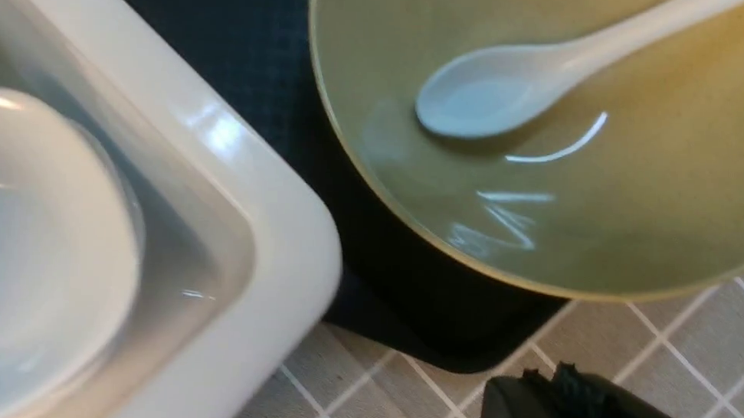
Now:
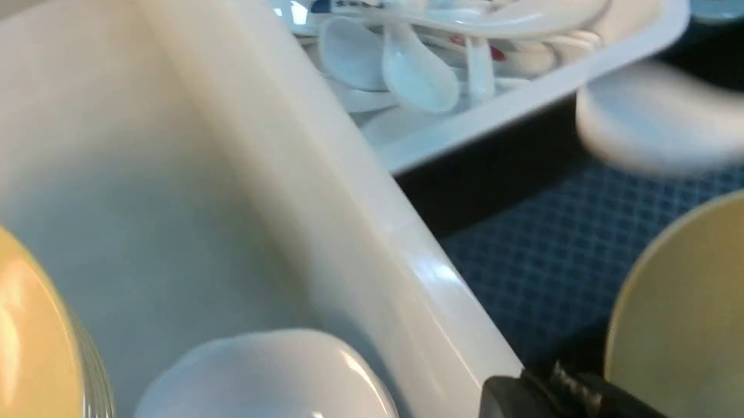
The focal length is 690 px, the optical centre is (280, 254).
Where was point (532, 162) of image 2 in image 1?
out of view
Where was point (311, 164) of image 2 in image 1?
out of view
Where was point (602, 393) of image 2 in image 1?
on the gripper
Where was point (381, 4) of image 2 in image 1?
out of view
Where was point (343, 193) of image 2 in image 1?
out of view
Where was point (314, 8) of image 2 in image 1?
out of view
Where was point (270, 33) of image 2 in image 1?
out of view
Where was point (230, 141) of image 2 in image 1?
out of view
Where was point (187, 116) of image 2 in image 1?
out of view
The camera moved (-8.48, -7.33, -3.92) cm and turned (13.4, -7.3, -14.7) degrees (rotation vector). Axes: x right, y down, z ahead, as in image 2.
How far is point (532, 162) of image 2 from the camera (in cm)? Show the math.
Same point in image 1: out of view, so can't triangulate
Estimated depth ~ 45.5 cm
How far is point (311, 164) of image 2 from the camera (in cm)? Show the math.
Same point in image 1: out of view, so can't triangulate
Estimated depth ~ 29.6 cm
